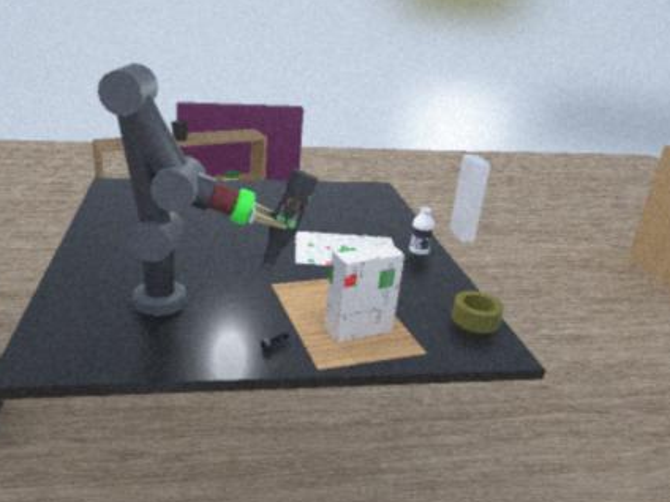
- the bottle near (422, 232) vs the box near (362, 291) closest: box
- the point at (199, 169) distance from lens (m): 1.22
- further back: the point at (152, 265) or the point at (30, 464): point at (30, 464)
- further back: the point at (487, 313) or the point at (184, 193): point at (487, 313)
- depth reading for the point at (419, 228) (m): 1.74
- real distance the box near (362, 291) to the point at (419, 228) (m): 0.52
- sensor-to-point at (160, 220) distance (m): 1.26
